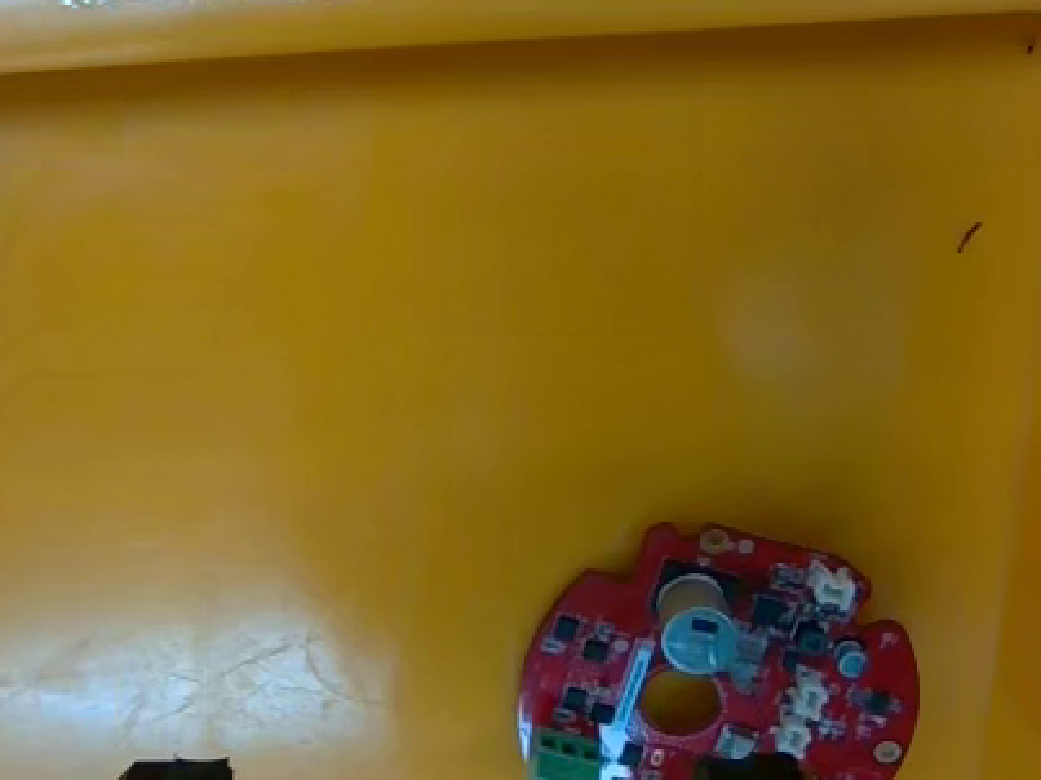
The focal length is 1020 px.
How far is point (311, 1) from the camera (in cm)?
12.4
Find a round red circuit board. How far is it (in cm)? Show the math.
Pixel: (613, 706)
Endpoints: (521, 700), (913, 657)
Span in pixels = sqrt((913 - 521)**2 + (700 - 657)**2) = 394 px
Physical span ~ 9.1 cm
Depth = focal length * physical span / span in pixels = 1020 * 9.1 / 394 = 23.6 cm
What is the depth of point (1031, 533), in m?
0.232
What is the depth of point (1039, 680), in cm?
23.6
